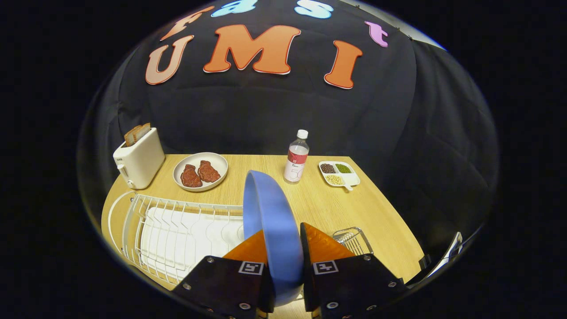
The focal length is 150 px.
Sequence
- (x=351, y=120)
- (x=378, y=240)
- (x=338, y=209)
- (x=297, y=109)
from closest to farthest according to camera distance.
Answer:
(x=378, y=240)
(x=338, y=209)
(x=297, y=109)
(x=351, y=120)

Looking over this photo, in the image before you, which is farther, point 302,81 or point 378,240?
point 302,81

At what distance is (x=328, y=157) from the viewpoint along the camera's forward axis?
2.114ft

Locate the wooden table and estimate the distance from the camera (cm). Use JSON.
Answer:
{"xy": [336, 208], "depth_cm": 38.7}

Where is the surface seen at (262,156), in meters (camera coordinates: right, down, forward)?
(-0.100, -0.041, 0.571)

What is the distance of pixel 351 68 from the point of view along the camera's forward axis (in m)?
0.452

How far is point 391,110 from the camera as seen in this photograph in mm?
573

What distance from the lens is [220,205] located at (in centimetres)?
26.0

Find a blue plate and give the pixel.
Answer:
[272, 221]

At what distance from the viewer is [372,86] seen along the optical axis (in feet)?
1.685

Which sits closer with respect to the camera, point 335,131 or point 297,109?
point 297,109

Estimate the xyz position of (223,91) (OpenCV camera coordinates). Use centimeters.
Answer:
(-24.5, -32.4, 44.7)

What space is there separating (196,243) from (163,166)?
375 mm

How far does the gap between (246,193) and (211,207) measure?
0.390 feet

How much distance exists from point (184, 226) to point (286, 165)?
1.123 ft

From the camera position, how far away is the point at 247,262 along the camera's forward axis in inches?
2.57

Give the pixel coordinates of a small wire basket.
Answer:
(353,240)

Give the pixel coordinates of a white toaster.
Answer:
(138,159)

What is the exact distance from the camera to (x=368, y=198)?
1.430 feet

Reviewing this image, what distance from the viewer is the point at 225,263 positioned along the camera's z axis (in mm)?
61

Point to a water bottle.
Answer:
(297, 157)

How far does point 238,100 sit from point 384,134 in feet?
2.462

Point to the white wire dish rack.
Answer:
[172, 230]
